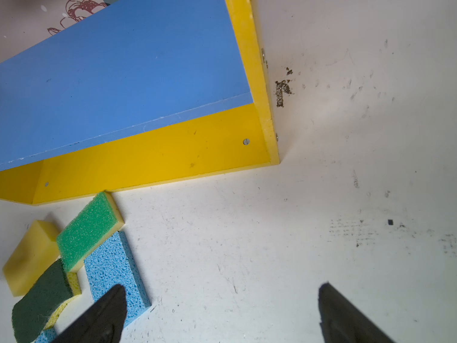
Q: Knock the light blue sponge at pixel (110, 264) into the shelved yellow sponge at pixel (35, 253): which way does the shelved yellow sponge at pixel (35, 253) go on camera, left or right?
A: left
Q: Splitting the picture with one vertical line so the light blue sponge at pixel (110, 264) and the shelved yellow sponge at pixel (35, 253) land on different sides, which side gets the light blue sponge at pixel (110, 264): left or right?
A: right
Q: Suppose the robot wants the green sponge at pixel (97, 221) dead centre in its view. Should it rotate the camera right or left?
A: left
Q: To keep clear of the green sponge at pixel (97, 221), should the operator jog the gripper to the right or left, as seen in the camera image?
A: right
